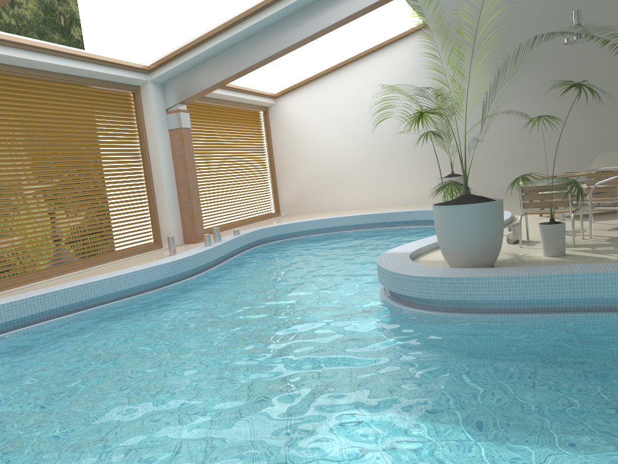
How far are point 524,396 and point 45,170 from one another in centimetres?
759

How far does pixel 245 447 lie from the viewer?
2.77 metres

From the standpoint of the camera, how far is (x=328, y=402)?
3.19m

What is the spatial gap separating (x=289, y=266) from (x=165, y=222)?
10.4 feet

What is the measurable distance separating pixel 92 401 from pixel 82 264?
5.26m

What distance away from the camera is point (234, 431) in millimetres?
2955

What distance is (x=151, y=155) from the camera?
10065mm

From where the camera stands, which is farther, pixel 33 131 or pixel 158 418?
pixel 33 131

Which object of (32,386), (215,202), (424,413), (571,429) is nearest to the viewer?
(571,429)

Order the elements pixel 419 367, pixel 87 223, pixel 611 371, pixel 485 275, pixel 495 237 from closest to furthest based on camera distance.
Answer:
pixel 611 371 → pixel 419 367 → pixel 485 275 → pixel 495 237 → pixel 87 223

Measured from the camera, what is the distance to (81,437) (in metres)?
3.10

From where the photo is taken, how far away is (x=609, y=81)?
11.8 metres

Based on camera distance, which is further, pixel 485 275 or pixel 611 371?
pixel 485 275

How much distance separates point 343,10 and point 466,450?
25.4 feet

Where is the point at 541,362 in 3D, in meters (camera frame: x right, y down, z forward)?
(1.47, 0.82, 3.43)

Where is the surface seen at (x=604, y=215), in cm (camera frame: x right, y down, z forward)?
(429, -24, 791)

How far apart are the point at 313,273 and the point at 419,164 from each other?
281 inches

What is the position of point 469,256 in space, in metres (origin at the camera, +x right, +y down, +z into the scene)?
(1.49, 0.23, 5.06)

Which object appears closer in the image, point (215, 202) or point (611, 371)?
point (611, 371)

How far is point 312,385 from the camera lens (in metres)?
3.47

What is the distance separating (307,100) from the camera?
14.4 m

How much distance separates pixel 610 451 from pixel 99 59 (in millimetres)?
8552

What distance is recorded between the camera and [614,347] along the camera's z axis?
355 centimetres
